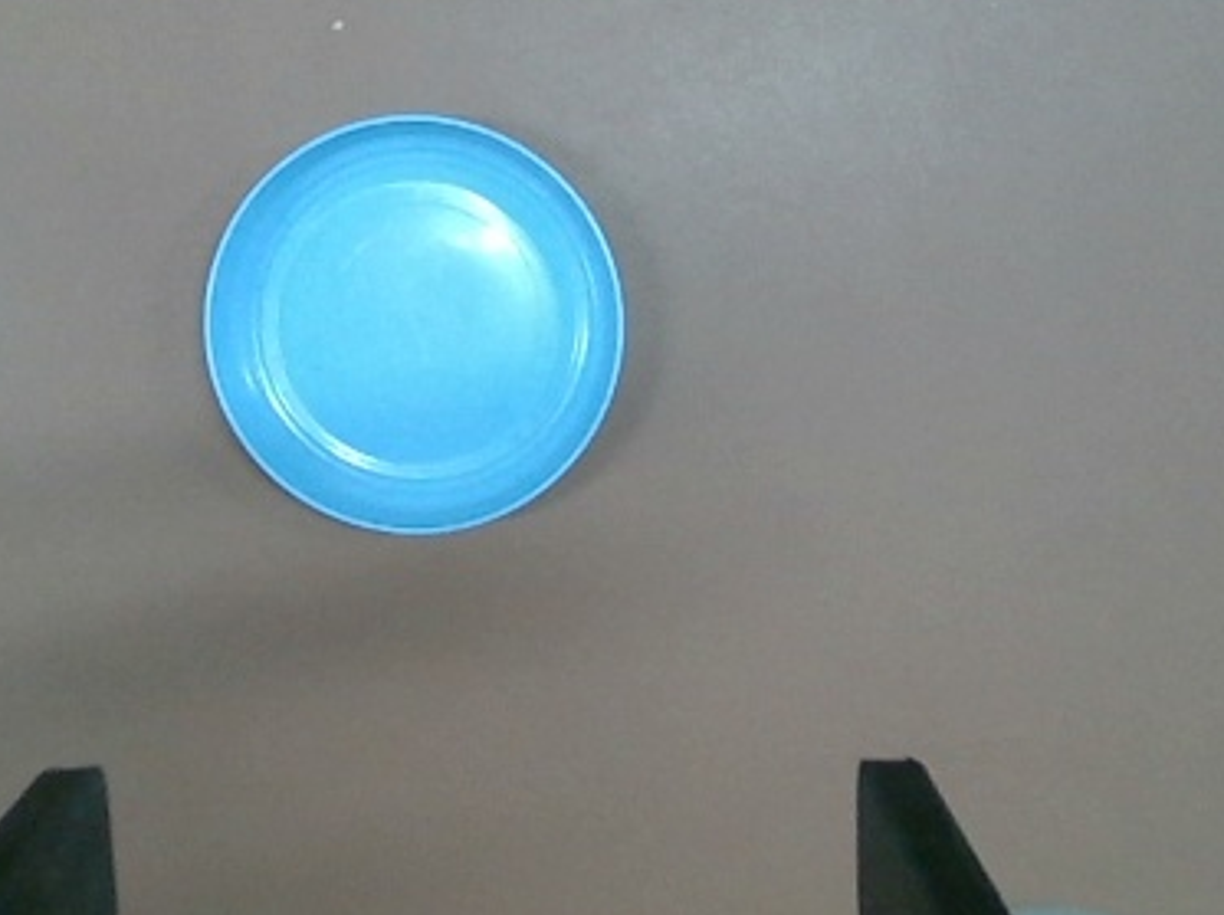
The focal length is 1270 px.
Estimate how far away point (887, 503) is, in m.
0.63
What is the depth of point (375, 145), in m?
0.60
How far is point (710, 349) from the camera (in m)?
0.62
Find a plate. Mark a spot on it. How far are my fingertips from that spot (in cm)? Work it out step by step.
Where the fingertips would meet: at (485, 785), depth: about 16.4 cm
Plate: at (418, 323), depth: about 61.2 cm
Ahead = object depth - fingertip depth = 61.2 - 16.4 = 44.8 cm
Right of the fingertips: about -6.1 cm
Down from the fingertips: about -6.0 cm
Distance = sqrt(ahead^2 + right^2 + down^2) = sqrt(44.8^2 + (-6.1)^2 + (-6.0)^2) = 45.6 cm
